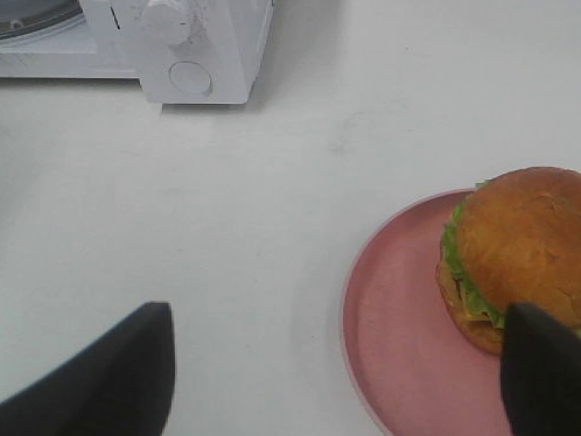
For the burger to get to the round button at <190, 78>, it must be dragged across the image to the left.
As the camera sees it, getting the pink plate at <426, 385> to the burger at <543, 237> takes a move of 54 millimeters to the right, 94 millimeters up and 47 millimeters back.
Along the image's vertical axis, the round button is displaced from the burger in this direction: up.
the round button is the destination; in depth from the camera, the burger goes farther
